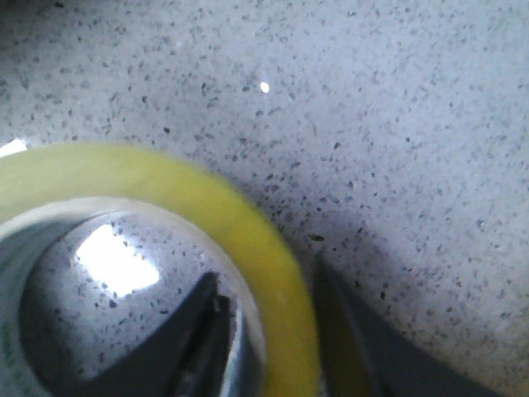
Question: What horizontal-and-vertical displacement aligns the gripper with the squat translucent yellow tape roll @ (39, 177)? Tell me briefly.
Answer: Translate 56 millimeters left and 39 millimeters up.

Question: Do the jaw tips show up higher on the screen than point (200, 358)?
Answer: Yes.

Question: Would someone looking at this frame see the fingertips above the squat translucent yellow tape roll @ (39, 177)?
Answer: No.

